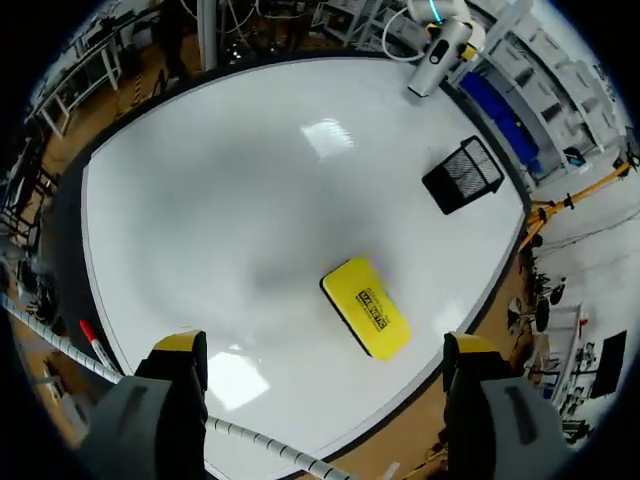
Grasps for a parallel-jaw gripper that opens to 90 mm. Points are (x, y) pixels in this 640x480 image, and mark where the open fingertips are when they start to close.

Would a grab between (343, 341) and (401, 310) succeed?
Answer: Yes

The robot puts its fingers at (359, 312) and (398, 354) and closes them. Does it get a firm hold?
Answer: No

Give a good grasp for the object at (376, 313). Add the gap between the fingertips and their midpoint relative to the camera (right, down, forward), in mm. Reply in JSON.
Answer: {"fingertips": [[337, 331], [388, 292]], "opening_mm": 72, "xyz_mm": [42, 71, 216]}

